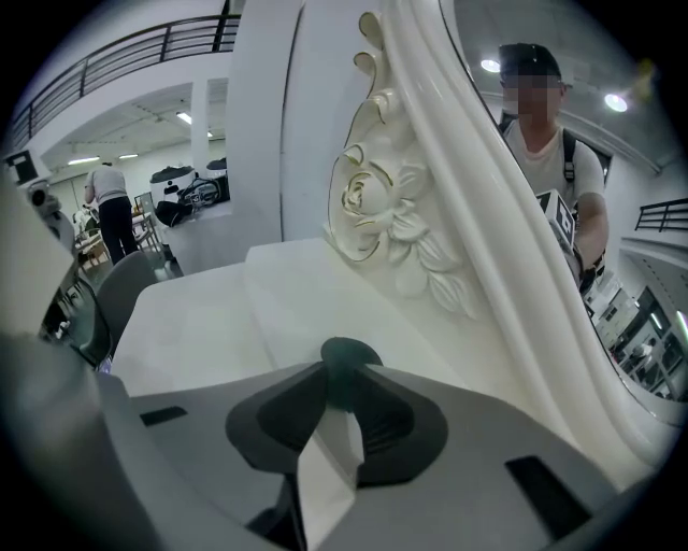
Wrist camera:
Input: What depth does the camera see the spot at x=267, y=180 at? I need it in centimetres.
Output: 65 cm, roughly.
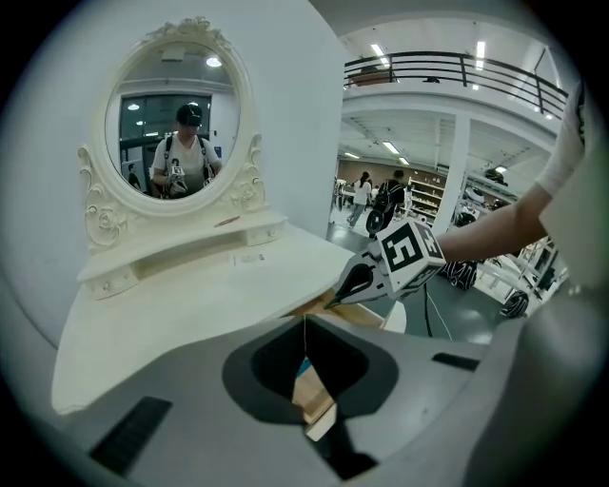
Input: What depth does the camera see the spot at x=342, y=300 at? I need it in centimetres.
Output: 26 cm, roughly.
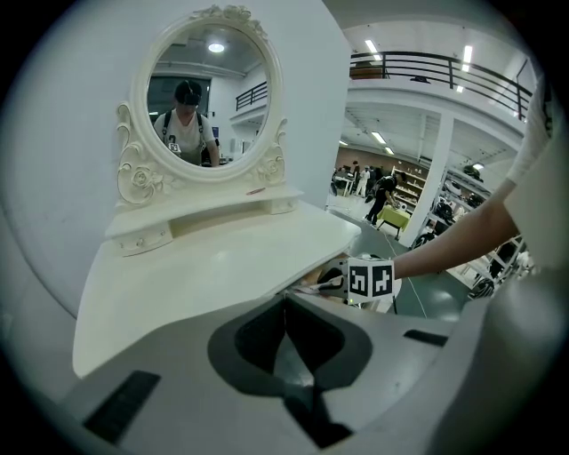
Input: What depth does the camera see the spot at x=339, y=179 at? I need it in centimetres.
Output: 486 cm, roughly.
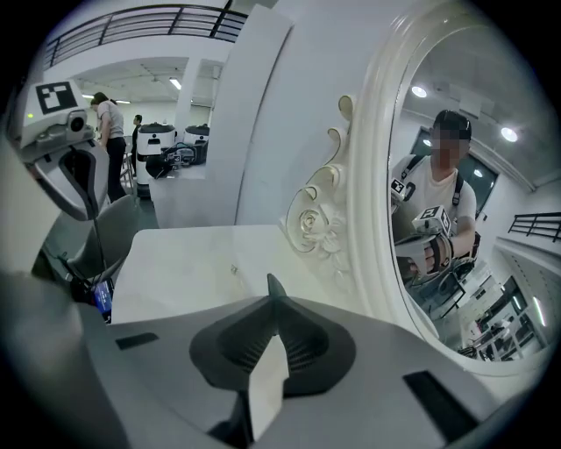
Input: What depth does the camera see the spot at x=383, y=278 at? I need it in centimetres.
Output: 14 cm, roughly.
